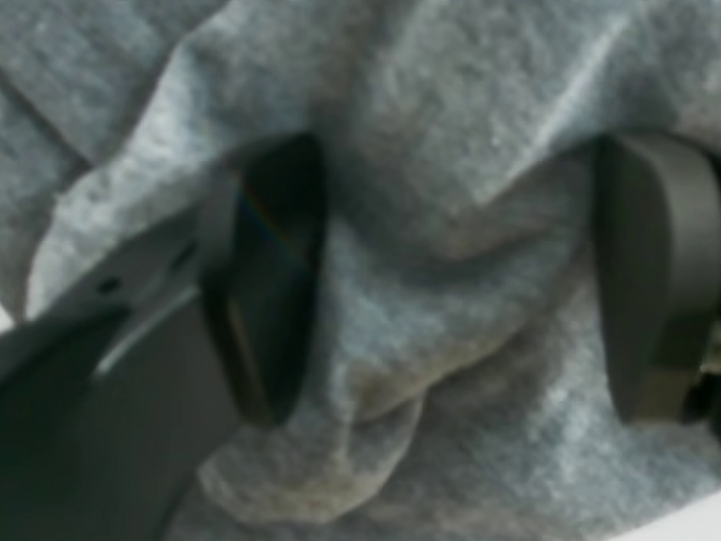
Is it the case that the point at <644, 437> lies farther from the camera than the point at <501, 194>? yes
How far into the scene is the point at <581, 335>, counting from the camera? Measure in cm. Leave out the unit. 11.4
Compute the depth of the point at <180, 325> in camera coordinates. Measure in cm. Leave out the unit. 8.6
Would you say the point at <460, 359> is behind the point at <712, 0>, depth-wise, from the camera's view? yes
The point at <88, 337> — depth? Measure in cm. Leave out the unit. 7.7
